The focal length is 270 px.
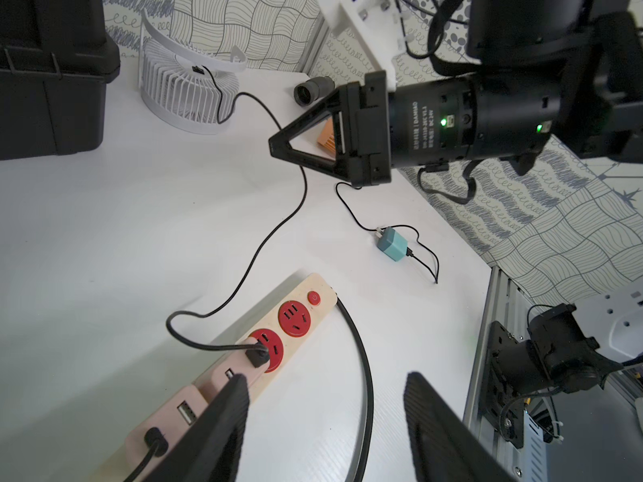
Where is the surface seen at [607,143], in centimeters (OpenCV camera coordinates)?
(18.9, -6.0, 17.2)

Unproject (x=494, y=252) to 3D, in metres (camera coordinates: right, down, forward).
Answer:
(0.407, 0.024, 0.627)

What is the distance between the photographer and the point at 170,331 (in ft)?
0.794

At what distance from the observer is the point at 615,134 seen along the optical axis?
0.169 meters

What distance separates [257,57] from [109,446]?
682 mm

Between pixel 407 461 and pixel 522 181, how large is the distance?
53.5cm

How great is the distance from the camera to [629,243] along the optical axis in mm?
484

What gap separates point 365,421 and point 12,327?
0.302 meters

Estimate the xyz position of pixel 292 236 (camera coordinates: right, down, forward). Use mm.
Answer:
(-40, -6, 375)

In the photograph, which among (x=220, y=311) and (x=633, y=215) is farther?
(x=633, y=215)

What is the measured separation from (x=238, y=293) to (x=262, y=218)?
0.110m

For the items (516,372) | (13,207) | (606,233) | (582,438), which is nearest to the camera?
(13,207)

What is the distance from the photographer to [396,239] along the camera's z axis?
1.473 feet

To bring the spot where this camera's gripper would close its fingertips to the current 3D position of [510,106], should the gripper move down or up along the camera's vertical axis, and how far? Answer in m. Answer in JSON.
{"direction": "up", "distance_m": 0.133}

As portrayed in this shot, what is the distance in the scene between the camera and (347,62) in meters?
0.684

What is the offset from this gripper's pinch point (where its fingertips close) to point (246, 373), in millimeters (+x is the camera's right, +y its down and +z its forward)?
(-53, 35, 88)

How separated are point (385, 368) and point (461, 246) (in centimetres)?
39.3

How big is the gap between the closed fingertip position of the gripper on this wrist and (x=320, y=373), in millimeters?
209

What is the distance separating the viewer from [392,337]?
1.187 feet

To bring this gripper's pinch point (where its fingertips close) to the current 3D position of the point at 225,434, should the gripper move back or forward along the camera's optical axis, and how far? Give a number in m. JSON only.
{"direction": "back", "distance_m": 0.020}

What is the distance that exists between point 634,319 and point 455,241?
1.066 ft

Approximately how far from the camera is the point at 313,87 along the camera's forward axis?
601 mm

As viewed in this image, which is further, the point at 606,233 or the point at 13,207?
the point at 606,233

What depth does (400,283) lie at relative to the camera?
43.3 centimetres

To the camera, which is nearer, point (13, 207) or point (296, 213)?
point (13, 207)

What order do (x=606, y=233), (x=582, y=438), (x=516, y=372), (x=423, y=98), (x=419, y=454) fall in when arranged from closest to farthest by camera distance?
1. (x=419, y=454)
2. (x=423, y=98)
3. (x=516, y=372)
4. (x=582, y=438)
5. (x=606, y=233)

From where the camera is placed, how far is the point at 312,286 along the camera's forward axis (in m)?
0.310
